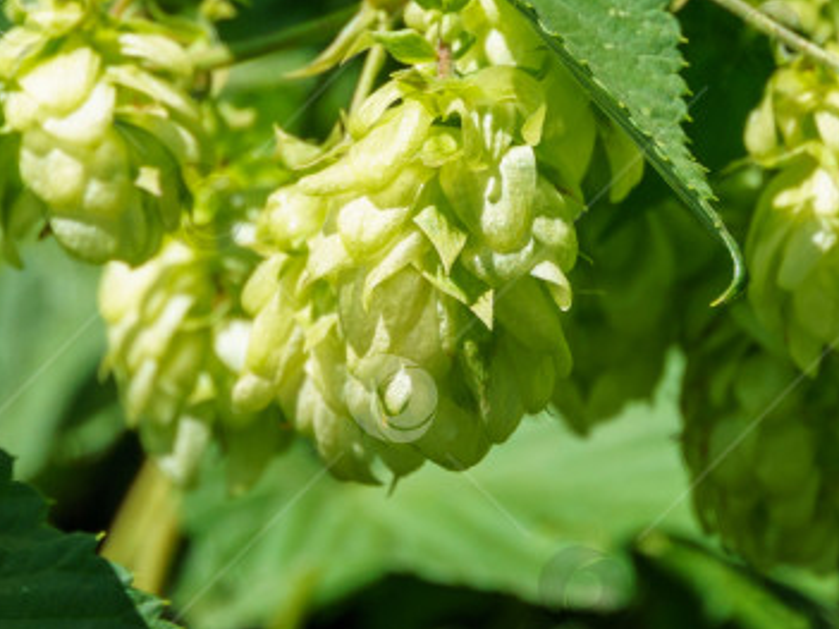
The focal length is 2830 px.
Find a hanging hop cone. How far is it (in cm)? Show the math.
Position in the image: (426, 252)
Edge pixels: (345, 477), (512, 13)
Size in the image = sqrt((512 - 345)^2 + (477 - 13)^2) = 493 px
Actual size: about 3.9 cm
Depth = focal length * actual size / size in the image = 2830 * 3.9 / 493 = 22.4 cm
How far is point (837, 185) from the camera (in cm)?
23.4
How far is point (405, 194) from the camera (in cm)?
22.0
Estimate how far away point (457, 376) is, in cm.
22.4
